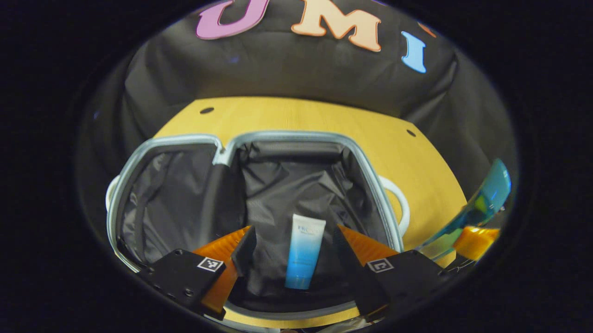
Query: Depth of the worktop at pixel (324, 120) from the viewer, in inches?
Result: 17.5 in
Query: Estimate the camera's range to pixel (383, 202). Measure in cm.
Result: 17.3 cm
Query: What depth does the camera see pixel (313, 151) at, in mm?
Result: 256 mm
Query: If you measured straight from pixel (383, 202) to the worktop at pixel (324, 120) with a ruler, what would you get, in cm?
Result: 35.7 cm
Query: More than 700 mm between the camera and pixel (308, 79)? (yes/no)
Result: No
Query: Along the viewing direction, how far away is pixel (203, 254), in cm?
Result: 7.1 cm
